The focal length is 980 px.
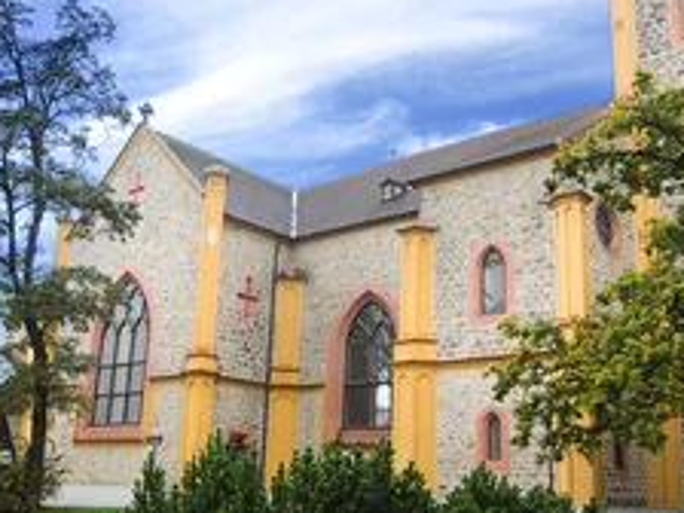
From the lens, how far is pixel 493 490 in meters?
14.8

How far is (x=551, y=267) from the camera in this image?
27.9 meters

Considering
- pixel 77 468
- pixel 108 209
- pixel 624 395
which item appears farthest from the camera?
pixel 77 468

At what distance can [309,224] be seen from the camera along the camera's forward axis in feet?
122

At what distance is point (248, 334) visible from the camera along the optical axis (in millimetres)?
33804

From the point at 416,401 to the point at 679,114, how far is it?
12.3m

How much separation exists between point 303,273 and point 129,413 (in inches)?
294

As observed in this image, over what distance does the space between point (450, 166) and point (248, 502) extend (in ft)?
74.8

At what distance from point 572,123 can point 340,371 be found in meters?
11.1

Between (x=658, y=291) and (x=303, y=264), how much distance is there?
17352 millimetres

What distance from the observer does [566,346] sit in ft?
69.1

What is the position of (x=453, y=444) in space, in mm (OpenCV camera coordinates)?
(3176, 5225, 28809)

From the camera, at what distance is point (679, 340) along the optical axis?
19.0m

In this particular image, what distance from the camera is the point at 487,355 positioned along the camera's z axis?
2861cm

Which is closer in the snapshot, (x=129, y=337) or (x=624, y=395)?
(x=624, y=395)

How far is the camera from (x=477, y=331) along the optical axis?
95.6 feet

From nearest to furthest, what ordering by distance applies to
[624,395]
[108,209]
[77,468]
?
[624,395] → [108,209] → [77,468]

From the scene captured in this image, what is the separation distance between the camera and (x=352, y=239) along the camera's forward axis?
1344 inches

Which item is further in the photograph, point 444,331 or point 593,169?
point 444,331

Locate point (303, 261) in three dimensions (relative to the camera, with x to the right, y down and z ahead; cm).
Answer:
(-135, 9, 3544)

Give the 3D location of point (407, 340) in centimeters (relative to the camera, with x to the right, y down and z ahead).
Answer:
(197, 242, 2989)

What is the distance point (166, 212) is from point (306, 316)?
609cm

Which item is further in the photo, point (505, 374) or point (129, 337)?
point (129, 337)
